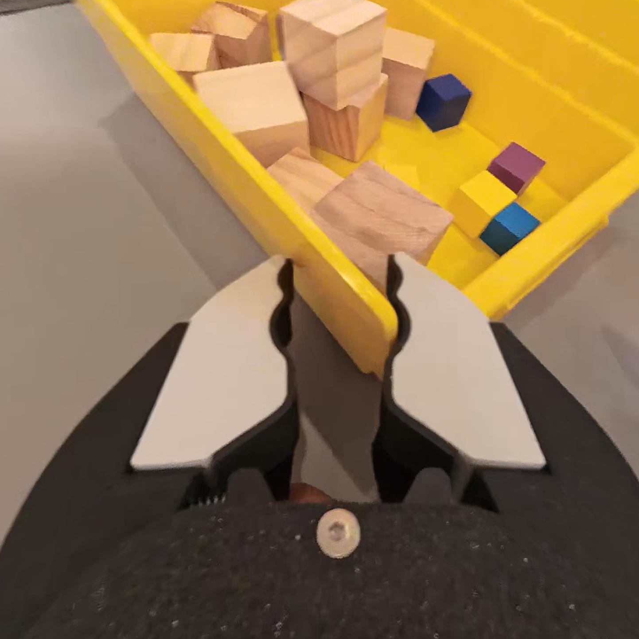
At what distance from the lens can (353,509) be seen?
0.05 meters

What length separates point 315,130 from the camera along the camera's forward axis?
0.723 feet

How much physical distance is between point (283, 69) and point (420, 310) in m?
0.17

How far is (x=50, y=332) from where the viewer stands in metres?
0.19

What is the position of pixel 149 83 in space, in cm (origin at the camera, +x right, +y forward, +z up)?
(-7.8, 16.0, 11.0)

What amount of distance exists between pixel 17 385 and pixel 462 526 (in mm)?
203

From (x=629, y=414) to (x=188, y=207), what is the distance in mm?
267

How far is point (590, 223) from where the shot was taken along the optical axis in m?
0.15

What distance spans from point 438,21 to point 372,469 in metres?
0.29

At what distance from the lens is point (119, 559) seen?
0.05 metres

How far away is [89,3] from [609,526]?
0.26m

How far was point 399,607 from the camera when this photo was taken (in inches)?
1.80

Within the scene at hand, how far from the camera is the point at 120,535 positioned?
0.06 meters

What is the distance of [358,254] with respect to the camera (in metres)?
0.14

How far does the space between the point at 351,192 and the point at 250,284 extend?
7.7cm

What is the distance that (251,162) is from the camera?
114 mm

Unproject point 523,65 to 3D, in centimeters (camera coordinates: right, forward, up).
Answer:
(12.8, 19.8, 15.9)

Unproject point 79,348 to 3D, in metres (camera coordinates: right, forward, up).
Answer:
(-0.116, 0.186, -0.012)
